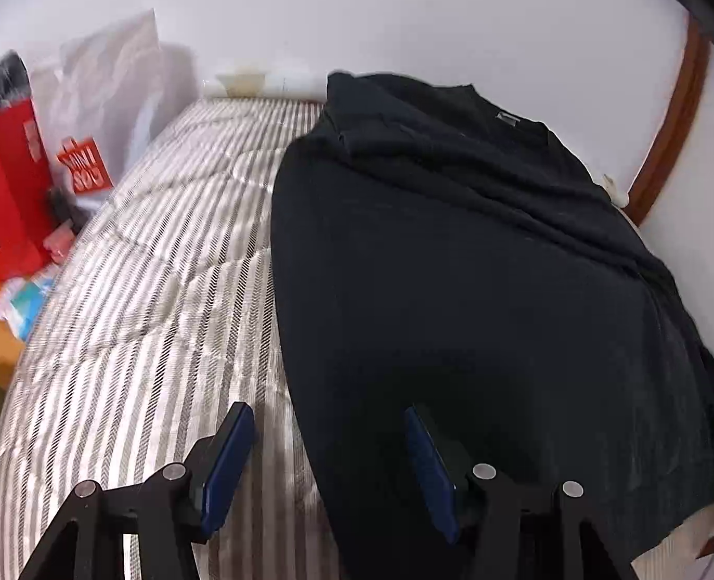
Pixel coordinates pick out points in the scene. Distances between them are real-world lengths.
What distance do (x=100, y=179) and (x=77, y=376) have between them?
37.1cm

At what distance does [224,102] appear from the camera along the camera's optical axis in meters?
0.371

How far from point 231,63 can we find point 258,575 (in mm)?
577

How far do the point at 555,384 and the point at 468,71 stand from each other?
0.505 m

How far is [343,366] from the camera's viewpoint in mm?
144

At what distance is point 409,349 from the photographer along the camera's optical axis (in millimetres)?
157

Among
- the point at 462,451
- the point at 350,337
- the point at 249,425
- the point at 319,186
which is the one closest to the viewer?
the point at 462,451

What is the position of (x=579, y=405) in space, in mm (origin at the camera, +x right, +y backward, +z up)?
(145, -156, -69)

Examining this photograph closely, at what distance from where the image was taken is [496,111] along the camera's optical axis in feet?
1.418

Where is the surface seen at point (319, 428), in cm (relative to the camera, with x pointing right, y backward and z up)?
(-1.5, -12.3, -5.8)

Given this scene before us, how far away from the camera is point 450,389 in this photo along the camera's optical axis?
14.7cm

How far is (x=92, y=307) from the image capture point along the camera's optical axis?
0.136 meters

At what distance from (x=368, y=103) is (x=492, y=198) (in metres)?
0.190

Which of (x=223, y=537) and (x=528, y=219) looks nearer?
(x=223, y=537)

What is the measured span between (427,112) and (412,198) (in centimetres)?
24.8

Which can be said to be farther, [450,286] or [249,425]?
[450,286]

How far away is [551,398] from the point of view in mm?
155

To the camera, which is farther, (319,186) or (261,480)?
(319,186)

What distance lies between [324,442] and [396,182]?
0.203 meters

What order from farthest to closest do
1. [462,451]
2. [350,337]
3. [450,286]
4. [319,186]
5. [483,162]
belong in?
1. [483,162]
2. [319,186]
3. [450,286]
4. [350,337]
5. [462,451]

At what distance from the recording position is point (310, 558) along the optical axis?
0.291 ft

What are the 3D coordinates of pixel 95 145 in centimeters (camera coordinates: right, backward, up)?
(-34.2, -28.5, 20.9)

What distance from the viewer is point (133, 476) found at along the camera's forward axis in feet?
0.295
